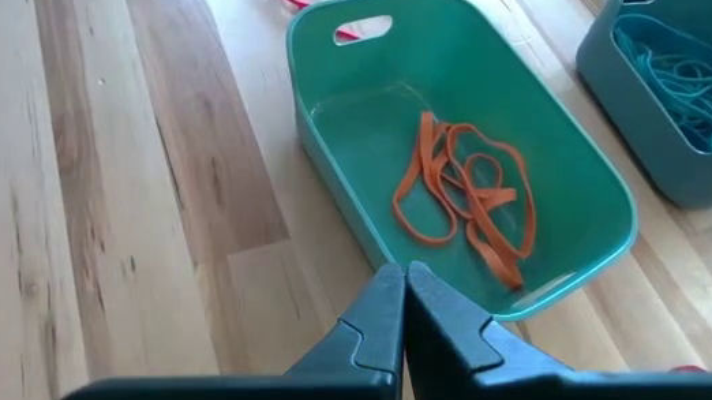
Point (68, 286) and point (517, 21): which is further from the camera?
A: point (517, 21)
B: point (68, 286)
A
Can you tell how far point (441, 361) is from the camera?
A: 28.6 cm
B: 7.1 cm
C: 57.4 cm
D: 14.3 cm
B
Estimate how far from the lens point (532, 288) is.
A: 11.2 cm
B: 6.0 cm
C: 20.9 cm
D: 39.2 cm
C
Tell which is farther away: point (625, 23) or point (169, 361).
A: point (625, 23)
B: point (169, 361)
A
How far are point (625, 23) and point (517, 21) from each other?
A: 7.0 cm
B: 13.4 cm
A
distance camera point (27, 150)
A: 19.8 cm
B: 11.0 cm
A
